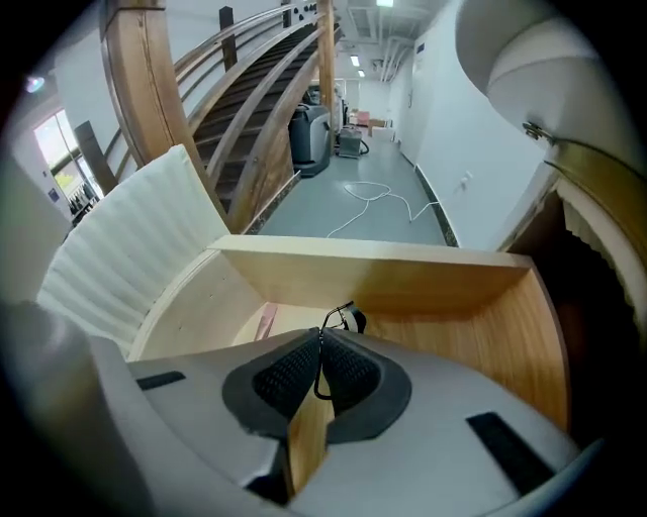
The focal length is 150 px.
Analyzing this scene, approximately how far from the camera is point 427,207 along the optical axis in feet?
3.873

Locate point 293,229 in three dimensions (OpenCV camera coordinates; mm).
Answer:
(-209, -183, 1051)

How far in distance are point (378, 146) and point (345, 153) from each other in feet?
3.925

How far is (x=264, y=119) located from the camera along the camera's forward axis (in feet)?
2.797

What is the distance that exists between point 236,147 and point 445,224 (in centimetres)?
162.8

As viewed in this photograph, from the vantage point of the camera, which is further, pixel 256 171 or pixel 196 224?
pixel 256 171

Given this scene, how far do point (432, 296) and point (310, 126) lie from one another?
1.641 meters

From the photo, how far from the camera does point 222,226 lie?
11.4 centimetres

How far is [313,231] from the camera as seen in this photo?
1.030 meters

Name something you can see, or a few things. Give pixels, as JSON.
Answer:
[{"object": "black clip", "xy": [357, 319]}]

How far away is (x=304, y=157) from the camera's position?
1395 millimetres

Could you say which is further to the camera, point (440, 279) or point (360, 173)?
point (360, 173)

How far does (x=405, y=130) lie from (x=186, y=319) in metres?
3.436

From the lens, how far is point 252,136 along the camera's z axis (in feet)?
2.835

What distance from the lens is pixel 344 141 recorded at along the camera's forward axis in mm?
1799

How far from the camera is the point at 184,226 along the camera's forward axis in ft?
0.274

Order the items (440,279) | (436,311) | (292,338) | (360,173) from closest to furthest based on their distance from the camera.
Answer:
(292,338)
(440,279)
(436,311)
(360,173)

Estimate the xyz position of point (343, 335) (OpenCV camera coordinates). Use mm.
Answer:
(13, 53, 93)
